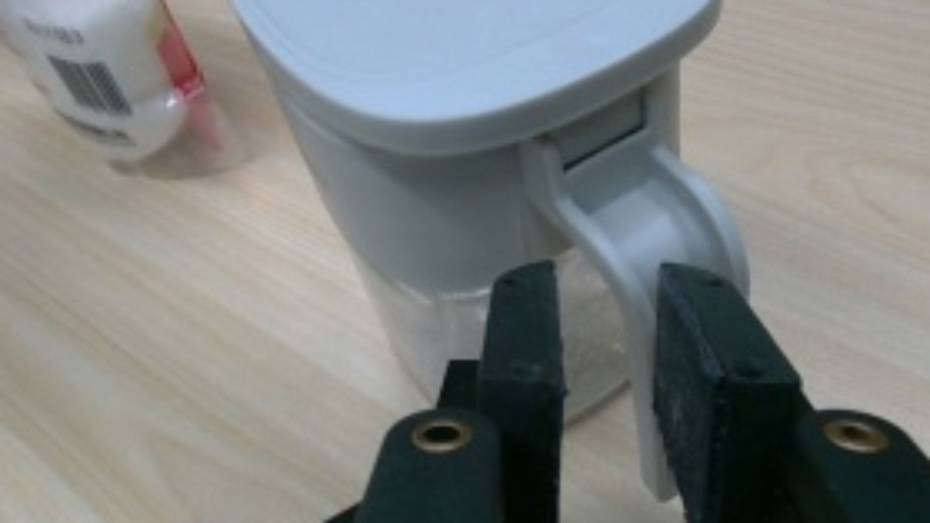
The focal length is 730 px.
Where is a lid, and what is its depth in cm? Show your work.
Pixel: (461, 4)
Edge pixels: (241, 14), (715, 14)
Size in pixels = 715 - 241 = 474 px
Real size ≈ 7.9 cm
Depth = focal length * real size / size in pixels = 730 * 7.9 / 474 = 12.2 cm
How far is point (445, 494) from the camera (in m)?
0.062
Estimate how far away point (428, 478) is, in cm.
6.4
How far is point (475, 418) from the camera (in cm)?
7.3
